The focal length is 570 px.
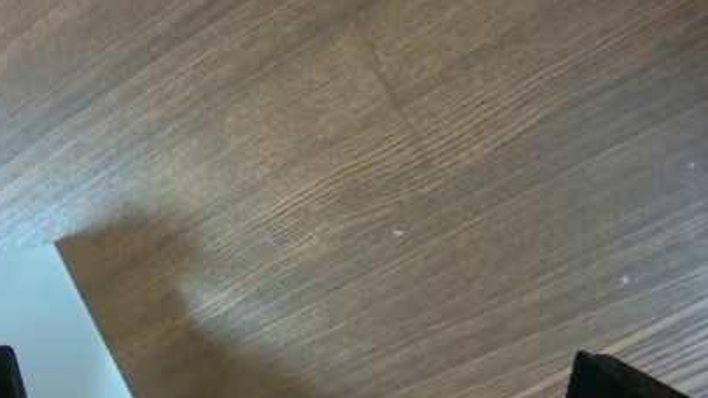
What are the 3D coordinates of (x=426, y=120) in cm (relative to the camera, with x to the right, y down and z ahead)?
(4.0, -4.4, 31.9)

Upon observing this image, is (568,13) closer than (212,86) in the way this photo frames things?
Yes

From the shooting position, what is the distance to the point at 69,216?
0.347 meters

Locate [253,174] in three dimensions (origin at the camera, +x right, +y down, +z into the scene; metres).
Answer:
(-0.060, -0.015, 0.332)

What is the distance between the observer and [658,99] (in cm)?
30.5

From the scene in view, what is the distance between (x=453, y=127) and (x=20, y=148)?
0.272 meters

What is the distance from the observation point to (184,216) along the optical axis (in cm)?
33.8

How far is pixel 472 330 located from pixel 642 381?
24.3 centimetres

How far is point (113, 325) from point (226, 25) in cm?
19.7

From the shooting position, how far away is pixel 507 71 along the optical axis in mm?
313

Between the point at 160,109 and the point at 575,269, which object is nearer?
the point at 575,269

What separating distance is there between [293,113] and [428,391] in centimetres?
17.4

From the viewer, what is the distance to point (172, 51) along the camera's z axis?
334 mm

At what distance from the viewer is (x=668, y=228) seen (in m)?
0.308

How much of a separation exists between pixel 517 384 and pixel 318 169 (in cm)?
16.1

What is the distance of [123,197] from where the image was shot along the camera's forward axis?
13.46 inches

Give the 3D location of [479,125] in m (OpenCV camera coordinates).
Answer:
(0.068, -0.041, 0.316)

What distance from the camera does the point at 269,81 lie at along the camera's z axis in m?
0.328

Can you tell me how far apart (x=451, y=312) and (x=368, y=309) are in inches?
1.79

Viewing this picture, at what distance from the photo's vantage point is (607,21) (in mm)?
306
